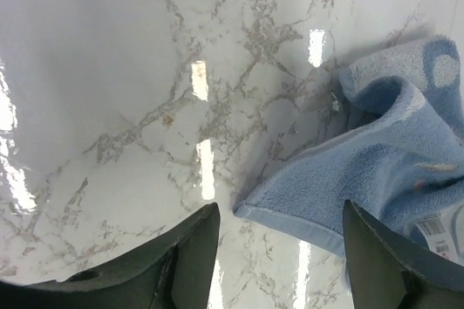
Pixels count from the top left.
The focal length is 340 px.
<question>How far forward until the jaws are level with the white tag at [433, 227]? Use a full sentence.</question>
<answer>The approach depth from the fingertips to the white tag at [433, 227] is about 5.2 centimetres.</answer>
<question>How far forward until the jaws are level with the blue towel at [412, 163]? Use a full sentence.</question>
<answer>The approach depth from the fingertips to the blue towel at [412, 163] is about 6.8 centimetres.</answer>
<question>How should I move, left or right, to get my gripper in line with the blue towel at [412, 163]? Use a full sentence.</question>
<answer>Relative to my fingers, the blue towel at [412, 163] is on my right.</answer>
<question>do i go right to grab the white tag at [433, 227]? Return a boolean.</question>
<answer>True</answer>
